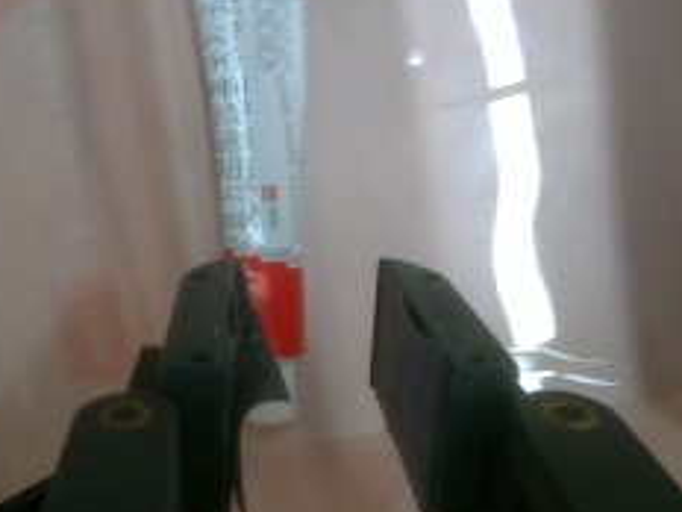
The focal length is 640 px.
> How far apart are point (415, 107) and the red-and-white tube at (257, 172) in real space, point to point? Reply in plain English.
Around 4.6 cm, point to point.
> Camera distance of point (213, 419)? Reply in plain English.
Its depth is about 6.7 cm.
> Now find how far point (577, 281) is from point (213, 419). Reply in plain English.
14.3 cm
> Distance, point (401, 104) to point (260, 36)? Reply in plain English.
Approximately 4.1 cm.
